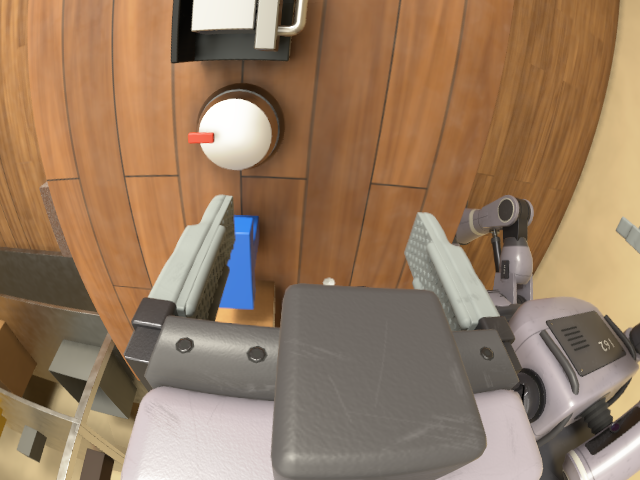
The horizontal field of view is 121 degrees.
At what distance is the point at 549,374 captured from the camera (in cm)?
40.2

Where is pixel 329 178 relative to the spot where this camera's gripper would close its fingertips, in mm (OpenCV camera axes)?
(10, -77, 250)

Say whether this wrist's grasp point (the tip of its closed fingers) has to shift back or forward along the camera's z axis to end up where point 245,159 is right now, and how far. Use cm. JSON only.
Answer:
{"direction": "forward", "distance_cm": 17.4}

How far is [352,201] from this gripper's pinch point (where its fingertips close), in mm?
280

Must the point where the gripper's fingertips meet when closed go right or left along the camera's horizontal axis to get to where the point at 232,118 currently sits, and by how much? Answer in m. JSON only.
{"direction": "left", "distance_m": 0.098}

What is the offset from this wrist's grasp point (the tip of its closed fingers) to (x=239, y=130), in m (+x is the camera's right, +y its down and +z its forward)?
(-0.091, -0.113, 0.151)

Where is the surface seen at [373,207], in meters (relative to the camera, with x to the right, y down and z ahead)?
(0.079, -0.048, 0.439)

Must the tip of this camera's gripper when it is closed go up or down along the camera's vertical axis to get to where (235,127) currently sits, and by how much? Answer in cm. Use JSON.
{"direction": "up", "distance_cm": 11.6}

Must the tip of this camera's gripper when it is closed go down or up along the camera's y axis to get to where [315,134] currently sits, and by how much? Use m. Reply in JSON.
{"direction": "up", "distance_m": 0.127}

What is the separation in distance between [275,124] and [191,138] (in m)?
0.10

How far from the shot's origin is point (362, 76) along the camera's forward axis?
1.089ft

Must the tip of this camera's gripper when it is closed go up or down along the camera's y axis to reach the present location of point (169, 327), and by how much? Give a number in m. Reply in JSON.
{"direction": "down", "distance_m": 0.030}

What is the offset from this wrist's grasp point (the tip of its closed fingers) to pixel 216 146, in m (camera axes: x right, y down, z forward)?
(-0.120, -0.098, 0.160)

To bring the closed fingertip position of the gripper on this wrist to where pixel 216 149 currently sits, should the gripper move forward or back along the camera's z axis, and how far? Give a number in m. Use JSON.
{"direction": "forward", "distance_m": 0.162}

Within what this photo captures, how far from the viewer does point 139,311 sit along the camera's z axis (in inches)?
3.11

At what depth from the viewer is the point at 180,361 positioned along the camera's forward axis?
0.06 meters

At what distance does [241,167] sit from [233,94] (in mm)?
86

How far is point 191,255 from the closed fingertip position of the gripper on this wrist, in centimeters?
7.4

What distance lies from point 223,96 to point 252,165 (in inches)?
3.45

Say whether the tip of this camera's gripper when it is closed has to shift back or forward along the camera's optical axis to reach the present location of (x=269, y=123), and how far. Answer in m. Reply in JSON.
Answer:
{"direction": "forward", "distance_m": 0.154}
